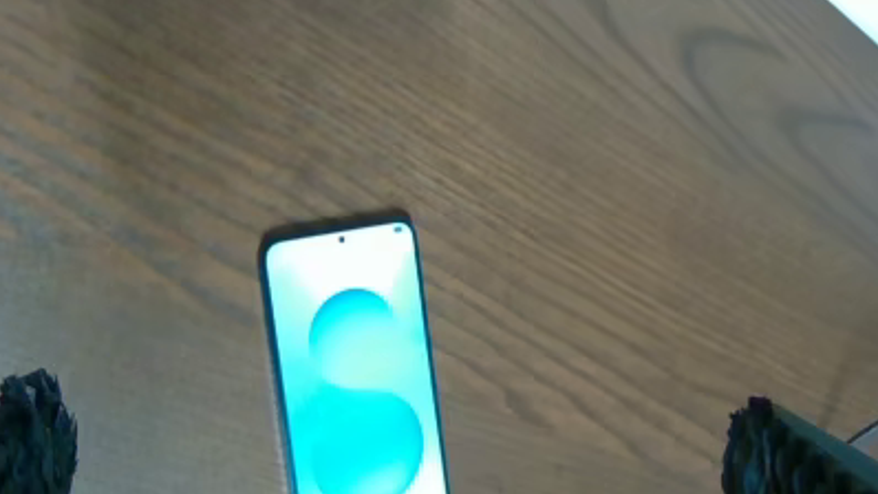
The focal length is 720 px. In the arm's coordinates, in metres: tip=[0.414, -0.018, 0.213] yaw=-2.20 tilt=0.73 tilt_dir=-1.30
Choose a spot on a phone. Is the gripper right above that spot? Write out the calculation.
Phone: pixel (340, 267)
Spot straight below the gripper: (128, 315)
Error right in the picture ≈ 0.087 m
Error up in the picture ≈ 0.019 m
Picture right, in the arm's axes = (cos(yaw), sin(yaw)) = (cos(-2.20), sin(-2.20)) = (-0.589, -0.808)
Picture up, in the arm's axes = (-sin(yaw), cos(yaw)) = (0.808, -0.589)
Move = error right × picture right + error up × picture up = 0.087 × (-0.589, -0.808) + 0.019 × (0.808, -0.589) = (-0.036, -0.081) m
New position = tip + move = (0.414, -0.018) + (-0.036, -0.081) = (0.378, -0.099) m
Length of the move = √((-0.036)² + (-0.081)²) = 0.089 m
Lined up (within 0.02 m)? 0.089 ≥ 0.02, so no
